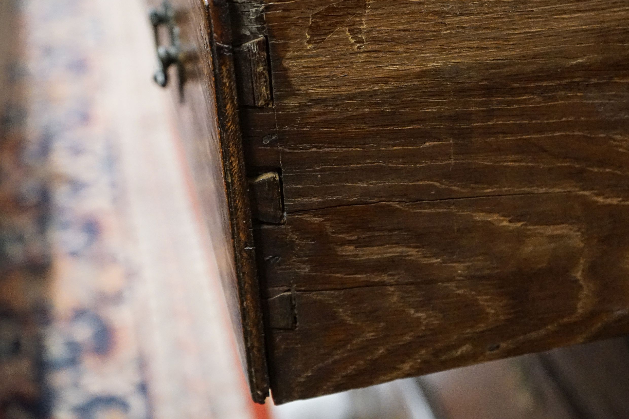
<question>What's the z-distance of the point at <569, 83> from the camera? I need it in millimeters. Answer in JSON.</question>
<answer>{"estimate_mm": 469}</answer>
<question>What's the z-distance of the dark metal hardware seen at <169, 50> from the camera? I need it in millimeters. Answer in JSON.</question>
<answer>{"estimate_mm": 584}</answer>
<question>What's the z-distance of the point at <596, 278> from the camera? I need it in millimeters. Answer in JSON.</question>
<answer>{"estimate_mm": 523}</answer>
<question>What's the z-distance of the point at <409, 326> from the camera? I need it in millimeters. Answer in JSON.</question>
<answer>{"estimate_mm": 509}</answer>
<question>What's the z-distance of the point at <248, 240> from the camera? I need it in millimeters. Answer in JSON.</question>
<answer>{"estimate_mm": 461}</answer>
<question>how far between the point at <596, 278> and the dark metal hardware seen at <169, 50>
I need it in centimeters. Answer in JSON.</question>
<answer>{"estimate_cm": 25}</answer>
